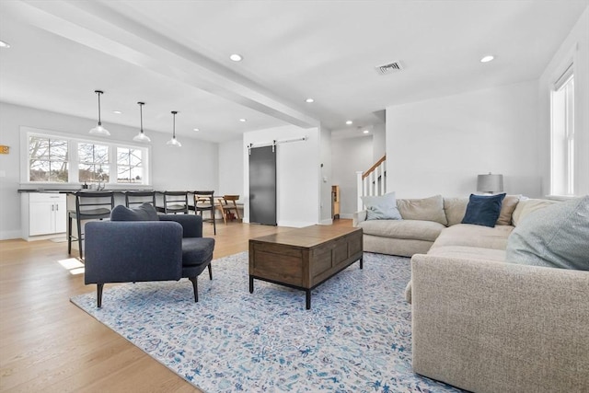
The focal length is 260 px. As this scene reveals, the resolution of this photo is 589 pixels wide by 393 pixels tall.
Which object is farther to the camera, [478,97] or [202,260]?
[478,97]

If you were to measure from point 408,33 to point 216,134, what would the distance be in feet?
19.4

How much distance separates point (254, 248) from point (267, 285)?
46cm

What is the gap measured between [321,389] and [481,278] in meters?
0.86

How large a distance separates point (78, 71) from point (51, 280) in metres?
2.68

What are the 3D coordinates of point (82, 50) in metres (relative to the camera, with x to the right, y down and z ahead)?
(-2.39, -1.65, 2.95)

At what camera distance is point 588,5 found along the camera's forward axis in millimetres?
2352

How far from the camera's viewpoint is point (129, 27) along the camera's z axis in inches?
96.7

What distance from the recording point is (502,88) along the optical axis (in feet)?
13.6

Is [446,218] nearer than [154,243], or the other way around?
[154,243]

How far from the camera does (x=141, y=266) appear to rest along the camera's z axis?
6.60 ft

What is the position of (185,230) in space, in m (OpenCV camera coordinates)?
(-1.11, 0.35, 2.67)

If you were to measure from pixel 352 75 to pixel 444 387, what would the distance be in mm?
3600

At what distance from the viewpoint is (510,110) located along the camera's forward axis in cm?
409

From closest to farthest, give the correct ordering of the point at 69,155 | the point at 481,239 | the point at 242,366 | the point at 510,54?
the point at 242,366 → the point at 481,239 → the point at 510,54 → the point at 69,155

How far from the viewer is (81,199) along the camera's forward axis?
3646 millimetres

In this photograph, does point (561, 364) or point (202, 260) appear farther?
point (202, 260)

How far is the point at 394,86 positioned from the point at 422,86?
0.44 meters

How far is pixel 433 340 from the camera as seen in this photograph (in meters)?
1.19

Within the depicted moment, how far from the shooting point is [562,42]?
293 centimetres

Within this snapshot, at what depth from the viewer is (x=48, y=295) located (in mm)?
2271

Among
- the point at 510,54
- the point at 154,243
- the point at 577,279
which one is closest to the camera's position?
the point at 577,279

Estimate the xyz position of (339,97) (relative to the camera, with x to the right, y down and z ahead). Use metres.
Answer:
(0.78, -1.73, 4.56)
